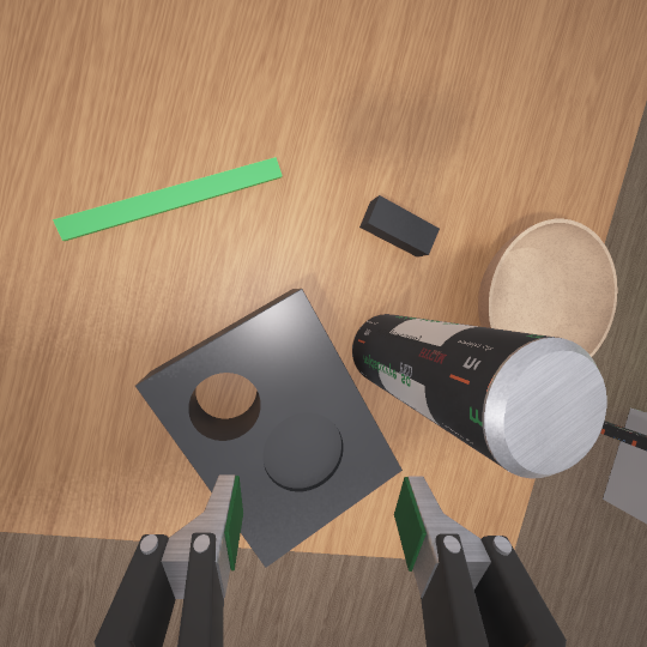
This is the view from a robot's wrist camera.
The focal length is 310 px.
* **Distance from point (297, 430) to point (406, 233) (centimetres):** 15.4
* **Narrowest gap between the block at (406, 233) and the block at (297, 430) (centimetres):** 6.7
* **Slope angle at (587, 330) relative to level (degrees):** 65
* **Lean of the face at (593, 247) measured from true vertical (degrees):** 15
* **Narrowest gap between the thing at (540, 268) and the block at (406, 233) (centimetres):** 4.6
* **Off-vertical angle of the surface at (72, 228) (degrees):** 90
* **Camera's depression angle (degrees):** 73
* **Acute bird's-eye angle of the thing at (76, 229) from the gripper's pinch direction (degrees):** 21
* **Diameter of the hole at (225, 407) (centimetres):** 4.2
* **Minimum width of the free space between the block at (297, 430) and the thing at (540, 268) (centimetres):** 10.7
